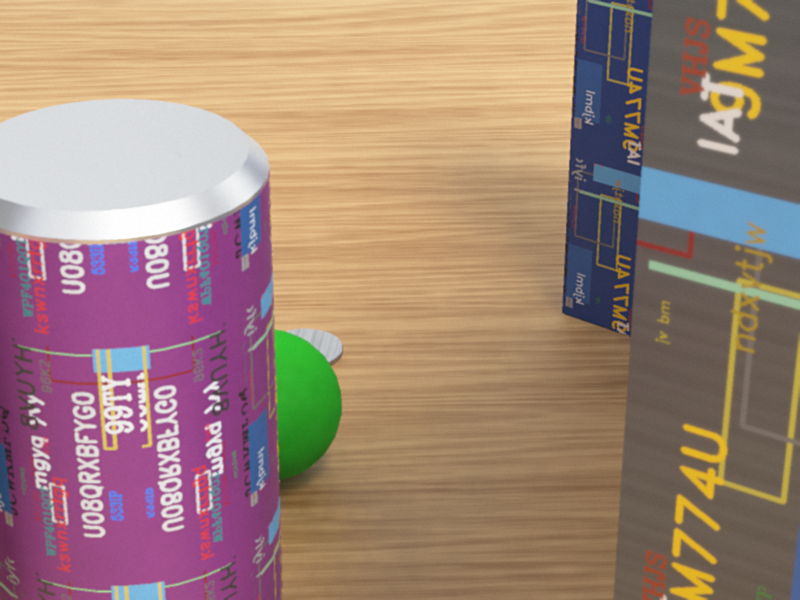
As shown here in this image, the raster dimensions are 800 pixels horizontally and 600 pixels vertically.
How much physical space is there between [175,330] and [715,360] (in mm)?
125

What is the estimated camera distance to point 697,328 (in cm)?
30.1

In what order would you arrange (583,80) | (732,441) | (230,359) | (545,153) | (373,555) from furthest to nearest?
(545,153)
(583,80)
(373,555)
(230,359)
(732,441)

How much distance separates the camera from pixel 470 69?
0.78 meters

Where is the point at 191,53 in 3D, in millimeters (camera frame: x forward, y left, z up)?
(795, 85, 101)

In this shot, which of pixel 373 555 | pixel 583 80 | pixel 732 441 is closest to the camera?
pixel 732 441

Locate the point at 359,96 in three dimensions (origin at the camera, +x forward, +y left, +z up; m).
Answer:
(0.754, 0.016, 0.079)

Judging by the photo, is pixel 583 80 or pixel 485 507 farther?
pixel 583 80

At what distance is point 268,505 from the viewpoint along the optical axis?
0.43 m

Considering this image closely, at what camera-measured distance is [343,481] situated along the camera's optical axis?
512 millimetres

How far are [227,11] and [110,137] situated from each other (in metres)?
0.45

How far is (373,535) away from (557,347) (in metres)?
0.11

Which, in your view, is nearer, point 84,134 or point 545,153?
point 84,134

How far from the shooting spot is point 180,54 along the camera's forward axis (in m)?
0.79

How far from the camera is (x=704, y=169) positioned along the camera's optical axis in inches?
11.40

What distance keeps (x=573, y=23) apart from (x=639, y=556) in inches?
20.84

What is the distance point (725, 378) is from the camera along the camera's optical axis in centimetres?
30.2

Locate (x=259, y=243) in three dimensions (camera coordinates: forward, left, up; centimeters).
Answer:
(39.7, 2.9, 1.2)

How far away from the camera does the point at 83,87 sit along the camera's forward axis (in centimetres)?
76.1

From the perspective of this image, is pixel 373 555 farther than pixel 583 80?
No

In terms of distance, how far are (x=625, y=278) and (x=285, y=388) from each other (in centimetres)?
13.1

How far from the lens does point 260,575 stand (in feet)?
1.41

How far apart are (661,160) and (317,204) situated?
37.9 centimetres
